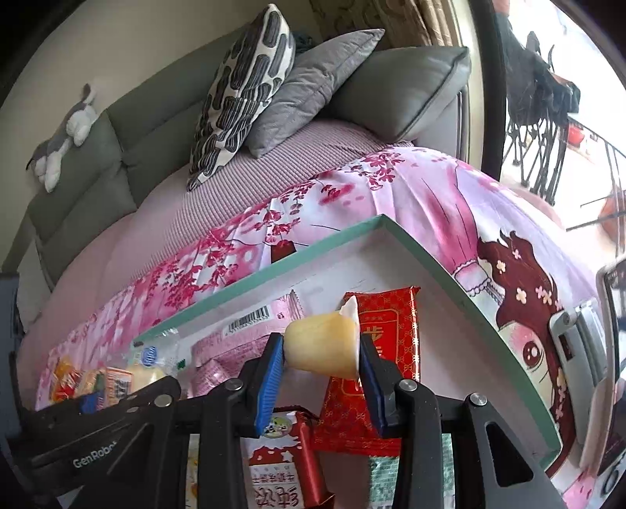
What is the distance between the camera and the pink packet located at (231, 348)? about 14.8 cm
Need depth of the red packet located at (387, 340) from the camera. about 14.2 cm
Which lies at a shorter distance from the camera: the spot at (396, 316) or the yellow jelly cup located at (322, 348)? the yellow jelly cup located at (322, 348)
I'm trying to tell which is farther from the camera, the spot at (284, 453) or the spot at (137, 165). the spot at (137, 165)
